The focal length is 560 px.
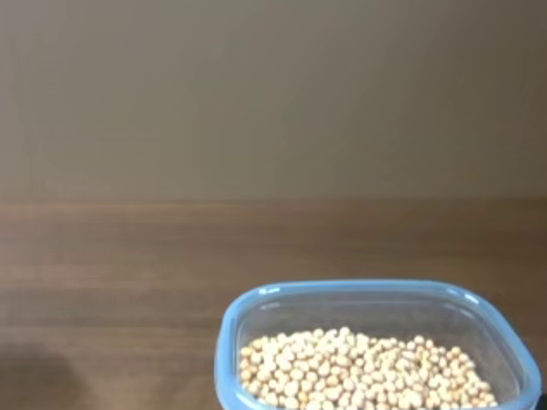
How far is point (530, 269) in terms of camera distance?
0.513m

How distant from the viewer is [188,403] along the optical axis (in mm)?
349

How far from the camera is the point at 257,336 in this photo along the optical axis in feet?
1.075

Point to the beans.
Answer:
(370, 374)

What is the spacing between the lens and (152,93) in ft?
1.922

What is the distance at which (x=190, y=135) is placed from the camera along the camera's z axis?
60.8cm

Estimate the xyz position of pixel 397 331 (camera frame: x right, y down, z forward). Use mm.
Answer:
(78, 80, 352)

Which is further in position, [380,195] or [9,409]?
[380,195]

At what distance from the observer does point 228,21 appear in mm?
560

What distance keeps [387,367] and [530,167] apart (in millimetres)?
429

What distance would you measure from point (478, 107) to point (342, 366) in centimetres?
40.9

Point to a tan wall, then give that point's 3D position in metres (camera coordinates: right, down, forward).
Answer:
(230, 45), at (-0.044, -0.162, 0.570)

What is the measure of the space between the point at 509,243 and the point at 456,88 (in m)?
0.174

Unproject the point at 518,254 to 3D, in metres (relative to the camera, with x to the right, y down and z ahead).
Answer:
(0.235, 0.047, 0.540)

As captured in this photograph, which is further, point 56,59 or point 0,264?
point 56,59

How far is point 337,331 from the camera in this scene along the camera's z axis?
1.134ft

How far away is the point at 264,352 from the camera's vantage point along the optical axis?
31.2cm

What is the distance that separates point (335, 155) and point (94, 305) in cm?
31.2

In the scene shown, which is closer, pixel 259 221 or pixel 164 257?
pixel 164 257
